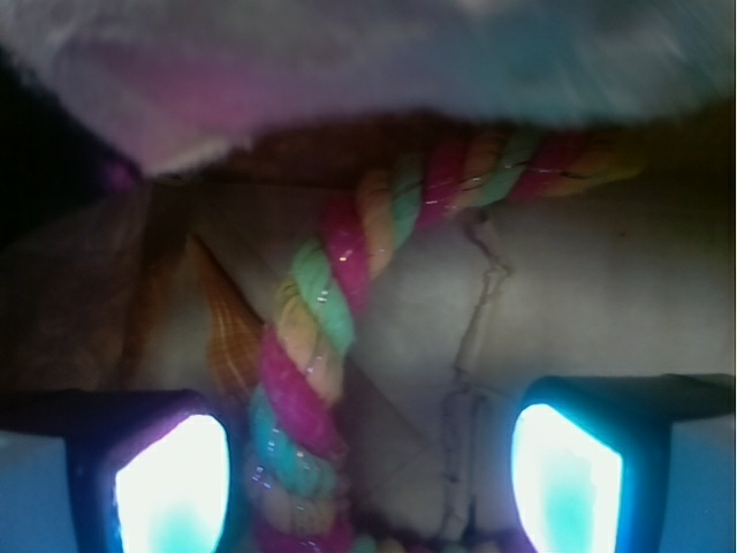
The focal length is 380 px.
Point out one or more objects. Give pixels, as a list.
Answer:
- brown striped seashell (225, 334)
- multicolored rope (328, 289)

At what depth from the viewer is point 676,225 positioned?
0.11m

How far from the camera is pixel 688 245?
4.40 inches

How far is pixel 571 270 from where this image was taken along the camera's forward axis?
115mm

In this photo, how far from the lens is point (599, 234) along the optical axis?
0.11m

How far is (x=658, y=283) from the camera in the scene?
11.2 cm

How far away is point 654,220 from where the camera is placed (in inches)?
4.44

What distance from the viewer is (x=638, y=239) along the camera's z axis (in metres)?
0.11

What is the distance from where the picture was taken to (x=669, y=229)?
4.42 inches
